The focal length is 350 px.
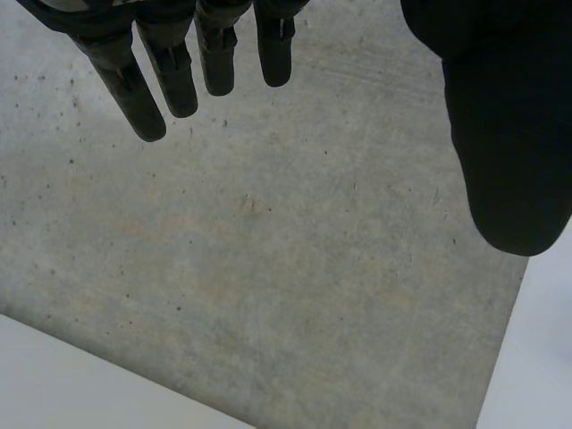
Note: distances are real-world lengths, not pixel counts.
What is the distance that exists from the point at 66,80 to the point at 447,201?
67.2 cm

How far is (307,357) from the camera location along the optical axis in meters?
0.529

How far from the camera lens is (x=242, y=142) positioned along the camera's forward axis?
1.841 ft

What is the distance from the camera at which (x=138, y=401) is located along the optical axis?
1.761 ft

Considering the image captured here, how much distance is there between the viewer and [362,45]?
539 millimetres

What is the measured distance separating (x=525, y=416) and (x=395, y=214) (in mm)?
284

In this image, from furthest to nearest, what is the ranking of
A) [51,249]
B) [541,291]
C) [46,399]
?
[51,249] > [46,399] > [541,291]

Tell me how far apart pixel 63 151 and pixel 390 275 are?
1.941 feet

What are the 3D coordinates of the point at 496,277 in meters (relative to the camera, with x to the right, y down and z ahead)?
(0.296, 0.085, 0.491)

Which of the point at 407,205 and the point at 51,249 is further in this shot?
the point at 51,249

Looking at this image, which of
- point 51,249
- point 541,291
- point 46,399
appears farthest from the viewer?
point 51,249

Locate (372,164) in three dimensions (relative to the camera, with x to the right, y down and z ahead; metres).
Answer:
(0.128, -0.080, 0.527)

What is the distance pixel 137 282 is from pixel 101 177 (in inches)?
7.56

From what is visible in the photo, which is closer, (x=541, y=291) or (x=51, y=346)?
(x=541, y=291)

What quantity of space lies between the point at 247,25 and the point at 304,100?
16.2cm

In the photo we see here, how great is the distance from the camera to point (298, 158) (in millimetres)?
545

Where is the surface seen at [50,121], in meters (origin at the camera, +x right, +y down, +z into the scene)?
(-0.423, -0.171, 0.622)

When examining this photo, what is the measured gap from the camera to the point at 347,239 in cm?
52.7

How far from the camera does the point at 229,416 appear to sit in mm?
525

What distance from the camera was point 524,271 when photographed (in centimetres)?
48.5

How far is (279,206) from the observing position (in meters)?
0.547

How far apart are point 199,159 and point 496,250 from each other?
0.467 meters
